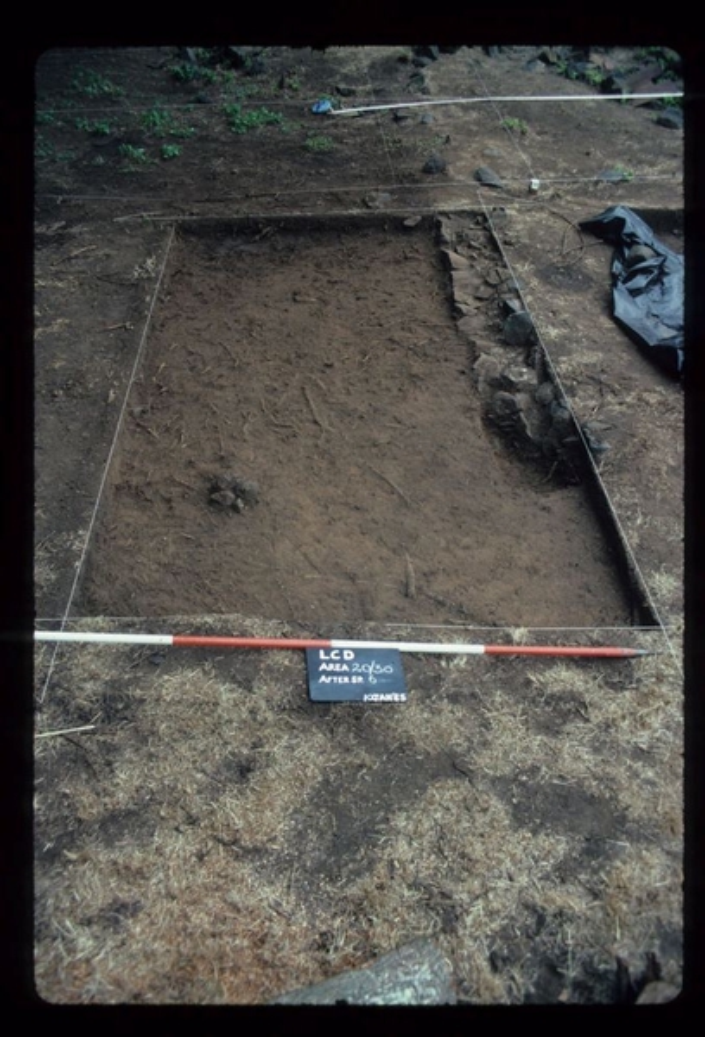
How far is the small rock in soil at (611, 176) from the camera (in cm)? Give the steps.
Endpoints: (595, 177), (630, 177)
Actual size ~ 31.8 cm
Size in pixels = 630 - 595 = 35 px
Focal length ~ 840 px
Depth = focal length * actual size / size in pixels = 840 * 31.8 / 35 = 763.2 cm
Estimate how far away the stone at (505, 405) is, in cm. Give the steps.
Endpoints: (504, 390), (504, 421)
Actual size ~ 19.5 cm
Size in pixels = 421 - 390 = 31 px
Depth = focal length * actual size / size in pixels = 840 * 19.5 / 31 = 528.4 cm
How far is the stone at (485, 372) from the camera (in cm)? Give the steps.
Endpoints: (482, 352), (482, 390)
Actual size ~ 25.2 cm
Size in pixels = 390 - 352 = 38 px
Depth = focal length * actual size / size in pixels = 840 * 25.2 / 38 = 557.1 cm
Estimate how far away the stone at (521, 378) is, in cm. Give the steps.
Endpoints: (502, 378), (536, 378)
Actual size ~ 22.1 cm
Size in pixels = 536 - 502 = 34 px
Depth = focal length * actual size / size in pixels = 840 * 22.1 / 34 = 546.0 cm
